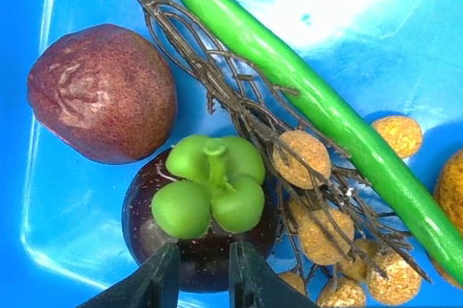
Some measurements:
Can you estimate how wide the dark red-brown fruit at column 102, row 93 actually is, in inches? Roughly 2.1in
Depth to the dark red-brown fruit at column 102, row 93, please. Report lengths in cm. Roughly 14.7cm
